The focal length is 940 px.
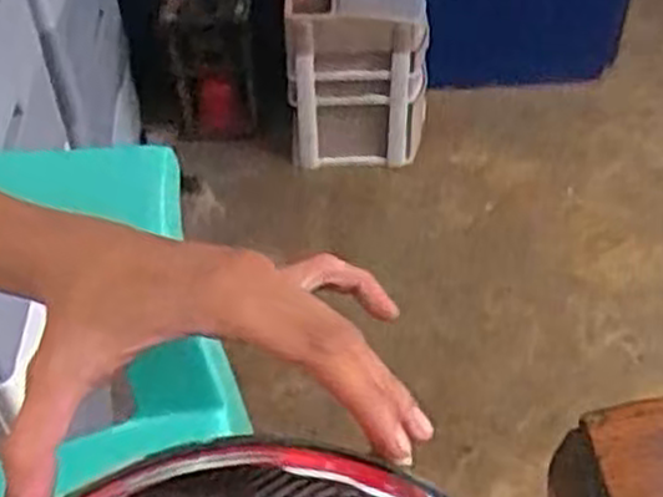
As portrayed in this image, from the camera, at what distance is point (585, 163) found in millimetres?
1590

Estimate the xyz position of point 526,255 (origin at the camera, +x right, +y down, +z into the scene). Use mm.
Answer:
(286, 11, 1371)

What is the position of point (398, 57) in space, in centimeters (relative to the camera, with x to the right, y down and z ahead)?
(9.2, -26.5, 128.9)

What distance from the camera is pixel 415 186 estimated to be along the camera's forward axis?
4.607 feet

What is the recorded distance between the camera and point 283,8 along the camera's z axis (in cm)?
126.0

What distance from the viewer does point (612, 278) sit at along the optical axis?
131.2 cm

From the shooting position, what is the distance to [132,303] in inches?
14.49

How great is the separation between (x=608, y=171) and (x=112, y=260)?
1238mm

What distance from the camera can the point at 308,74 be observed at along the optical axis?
51.96 inches

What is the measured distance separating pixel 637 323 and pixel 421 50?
0.48m

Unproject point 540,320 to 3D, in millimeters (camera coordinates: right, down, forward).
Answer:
(292, 101, 1316)

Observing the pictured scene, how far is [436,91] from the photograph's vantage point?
161.1cm

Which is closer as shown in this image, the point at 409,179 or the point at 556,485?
the point at 556,485

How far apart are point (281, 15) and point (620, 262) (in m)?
0.59

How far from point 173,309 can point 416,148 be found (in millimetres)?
1136

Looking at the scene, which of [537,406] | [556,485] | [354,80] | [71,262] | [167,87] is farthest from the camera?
[167,87]

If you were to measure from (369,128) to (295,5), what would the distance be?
0.800 feet

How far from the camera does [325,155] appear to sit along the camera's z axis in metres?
1.45

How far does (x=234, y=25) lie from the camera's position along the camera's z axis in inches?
52.27

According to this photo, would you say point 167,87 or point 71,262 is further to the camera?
point 167,87

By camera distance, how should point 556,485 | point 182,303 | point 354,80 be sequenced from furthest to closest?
point 354,80, point 556,485, point 182,303

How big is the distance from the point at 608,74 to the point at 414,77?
1.740 ft

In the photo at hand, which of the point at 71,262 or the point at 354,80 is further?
the point at 354,80
